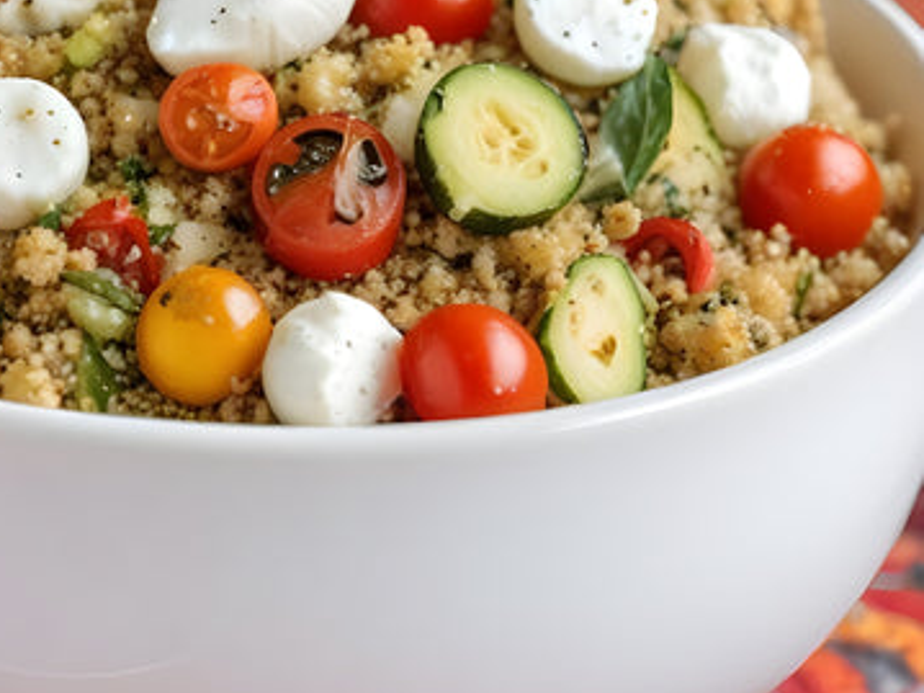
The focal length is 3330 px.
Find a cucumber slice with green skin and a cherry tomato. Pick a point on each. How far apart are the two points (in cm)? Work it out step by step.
Cucumber slice with green skin: at (498, 148), depth ≈ 54.2 cm
Cherry tomato: at (328, 197), depth ≈ 53.2 cm
Gap in the image plane ≈ 2.9 cm
Depth gap = 54.2 − 53.2 = 1.0 cm
Distance = √(gap in the image plane² + depth gap²) = √(2.9² + 1.0²) = 3.1 cm
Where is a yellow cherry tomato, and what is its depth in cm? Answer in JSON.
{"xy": [202, 336], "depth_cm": 51.6}
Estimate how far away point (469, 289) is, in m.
0.542
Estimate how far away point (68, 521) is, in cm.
49.9
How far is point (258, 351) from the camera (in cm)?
52.4
